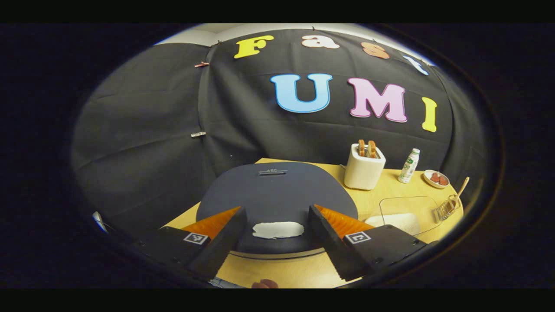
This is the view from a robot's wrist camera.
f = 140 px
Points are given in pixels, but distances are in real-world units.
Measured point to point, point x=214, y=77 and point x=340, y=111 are 0.824 metres apart.
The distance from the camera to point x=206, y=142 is 0.942 metres.
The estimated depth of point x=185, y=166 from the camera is 0.834 metres.
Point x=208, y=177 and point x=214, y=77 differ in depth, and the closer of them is point x=214, y=77.
